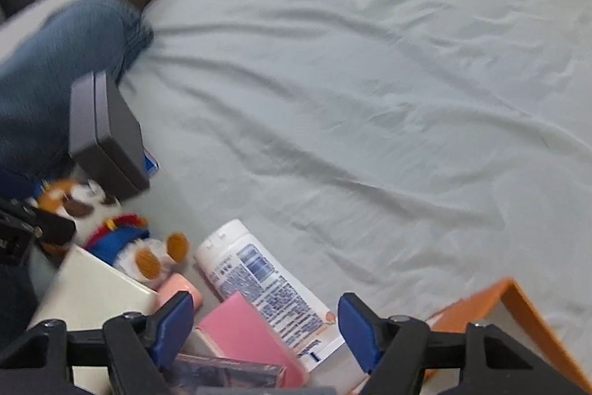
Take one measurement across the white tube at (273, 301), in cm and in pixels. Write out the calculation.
Real size: about 12.0 cm
Opposite edges: (208, 237), (329, 356)
Size in pixels = sqrt((329 - 208)^2 + (356 - 237)^2) = 170 px
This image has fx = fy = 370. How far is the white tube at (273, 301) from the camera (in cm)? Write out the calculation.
Depth = focal length * real size / size in pixels = 370 * 12.0 / 170 = 26.1 cm
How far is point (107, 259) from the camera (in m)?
0.22
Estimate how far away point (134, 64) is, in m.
0.37
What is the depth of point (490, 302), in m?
0.14
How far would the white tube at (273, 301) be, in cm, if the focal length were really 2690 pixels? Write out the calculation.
Depth = focal length * real size / size in pixels = 2690 * 12.0 / 170 = 189.9 cm
